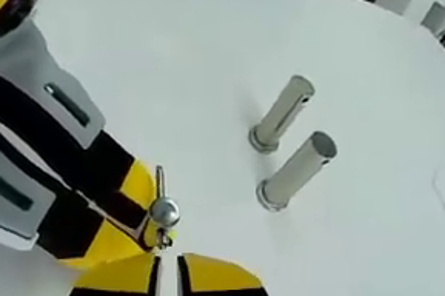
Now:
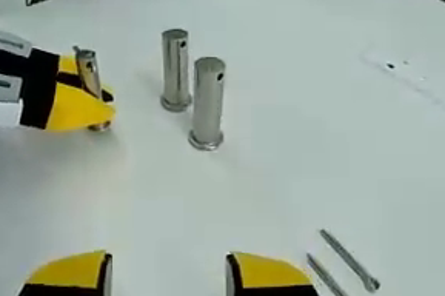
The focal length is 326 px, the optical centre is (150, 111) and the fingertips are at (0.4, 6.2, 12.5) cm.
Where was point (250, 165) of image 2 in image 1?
[296, 246]
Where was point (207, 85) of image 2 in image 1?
[311, 161]
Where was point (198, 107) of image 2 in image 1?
[286, 171]
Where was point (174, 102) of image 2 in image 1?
[262, 141]
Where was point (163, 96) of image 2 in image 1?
[255, 129]
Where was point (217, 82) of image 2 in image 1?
[320, 165]
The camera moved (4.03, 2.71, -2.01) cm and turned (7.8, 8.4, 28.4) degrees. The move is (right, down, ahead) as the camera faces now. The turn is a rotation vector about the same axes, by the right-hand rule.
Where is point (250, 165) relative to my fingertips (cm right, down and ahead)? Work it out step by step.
Match in image 1: (296, 246)
Lens distortion: too large to triangulate
Depth by eye ≈ 21.7 cm
Right of the camera ≈ 6.9 cm
Down from the camera ≈ 3.8 cm
Offset = (right, down, depth) - fingertips = (6.9, 3.8, 21.7) - (0.4, 6.2, 12.5) = (6.5, -2.4, 9.2) cm
Between the fingers? no
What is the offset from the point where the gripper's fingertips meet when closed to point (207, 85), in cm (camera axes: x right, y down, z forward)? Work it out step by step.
Match in image 1: (311, 161)
Lens distortion: too large to triangulate
Depth by eye ≈ 20.1 cm
Right of the camera = (x - centre x) * depth / focal length = (207 - 150) * 20.1 / 326 = 3.5 cm
Down from the camera = (y - centre y) * depth / focal length = (85 - 111) * 20.1 / 326 = -1.6 cm
Offset = (right, down, depth) - fingertips = (3.5, -1.6, 20.1) - (0.4, 6.2, 12.5) = (3.1, -7.8, 7.6) cm
Between the fingers? no
